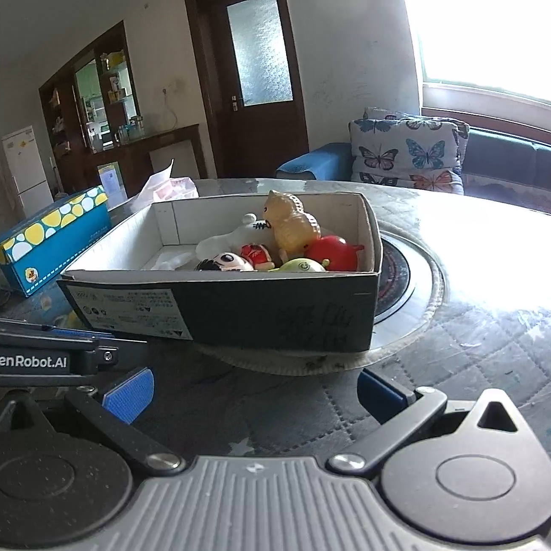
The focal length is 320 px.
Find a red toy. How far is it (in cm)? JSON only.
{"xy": [334, 251], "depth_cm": 27.8}
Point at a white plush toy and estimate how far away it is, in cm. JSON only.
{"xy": [221, 241], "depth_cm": 33.9}
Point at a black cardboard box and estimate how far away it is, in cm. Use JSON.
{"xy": [255, 309], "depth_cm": 22.2}
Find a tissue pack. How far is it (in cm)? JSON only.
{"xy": [170, 186], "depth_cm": 53.8}
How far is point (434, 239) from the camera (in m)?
0.358
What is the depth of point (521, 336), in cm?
20.0
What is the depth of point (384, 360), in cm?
21.7
